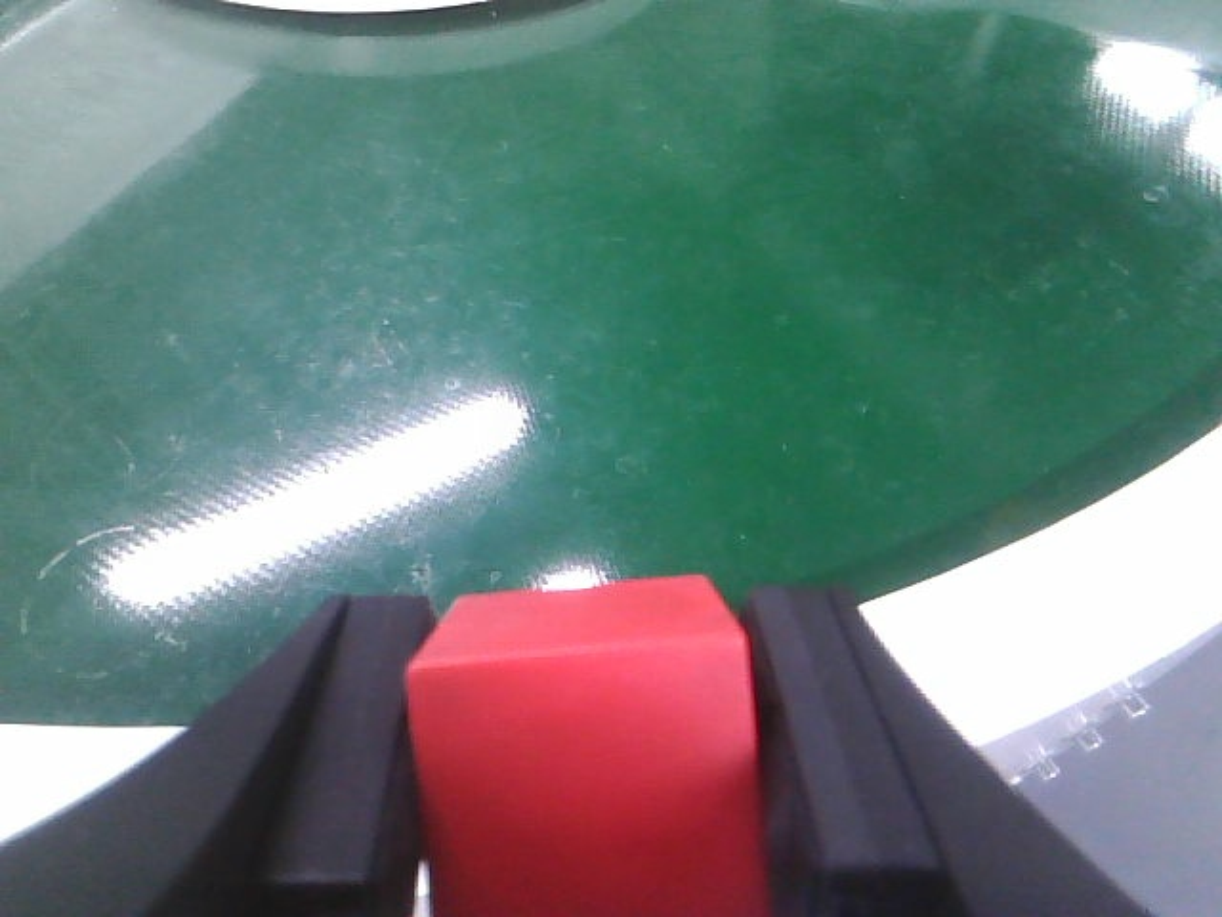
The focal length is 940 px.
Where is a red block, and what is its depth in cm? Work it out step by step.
Location: (583, 721)
Opposite edges: (419, 767), (754, 744)
Size in the image = √((754 − 419)² + (767 − 744)²) = 336 px
Real size ≈ 3.3 cm
Distance from the camera = focal length × real size / size in the image = 940 × 3.3 / 336 = 9.2 cm
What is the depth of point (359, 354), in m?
0.47
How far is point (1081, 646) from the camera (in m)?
0.33
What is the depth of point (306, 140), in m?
0.57
